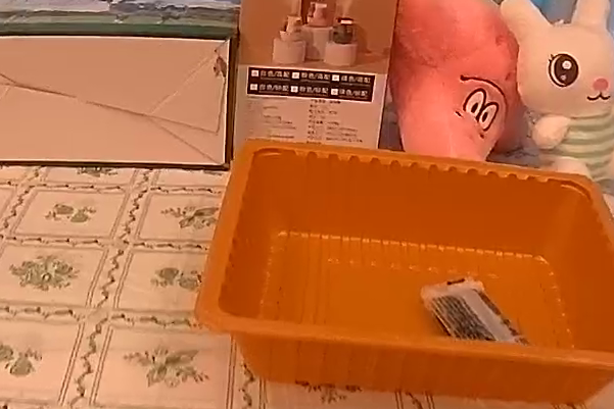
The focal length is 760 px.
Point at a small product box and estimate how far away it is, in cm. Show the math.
Location: (317, 9)
Endpoints: (238, 43), (389, 52)
Size in the image = sqrt((389 - 238)^2 + (52 - 43)^2) = 151 px
Physical size: about 13.1 cm
Depth = focal length * physical size / size in the image = 760 * 13.1 / 151 = 65.9 cm
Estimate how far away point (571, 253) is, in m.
0.567
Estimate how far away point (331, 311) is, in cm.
51.5
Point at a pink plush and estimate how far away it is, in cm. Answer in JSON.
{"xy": [453, 69], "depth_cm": 67.0}
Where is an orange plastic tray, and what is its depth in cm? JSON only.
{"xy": [328, 244], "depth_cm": 57.6}
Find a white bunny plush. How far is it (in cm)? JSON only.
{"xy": [566, 60], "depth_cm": 64.3}
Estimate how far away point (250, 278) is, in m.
0.489
